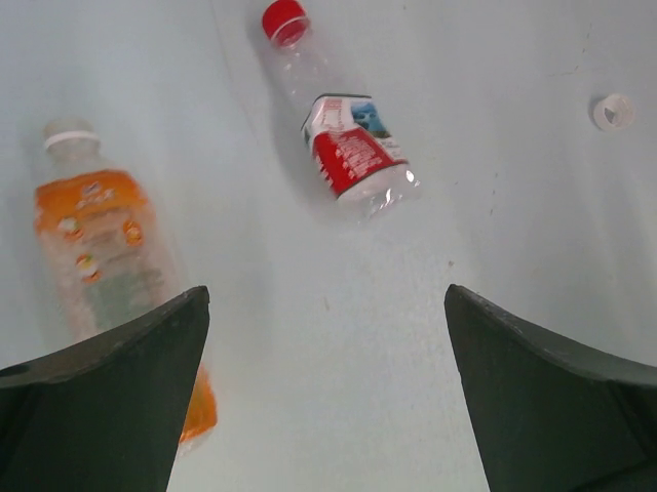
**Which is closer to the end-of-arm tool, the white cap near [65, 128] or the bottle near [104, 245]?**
The bottle.

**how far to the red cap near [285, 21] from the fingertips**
Around 22.2 cm.

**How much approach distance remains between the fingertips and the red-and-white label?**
Around 15.0 cm.

